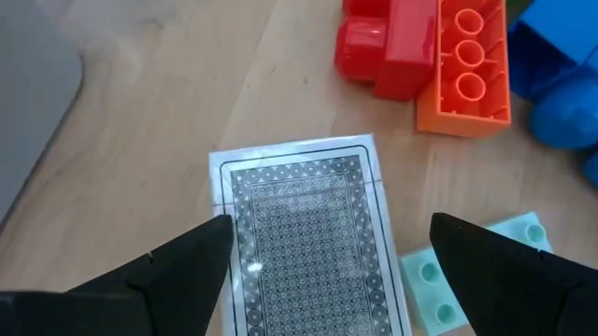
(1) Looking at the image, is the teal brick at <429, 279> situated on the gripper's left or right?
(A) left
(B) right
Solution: (B) right
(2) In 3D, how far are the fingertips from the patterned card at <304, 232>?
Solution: 0.4 inches.
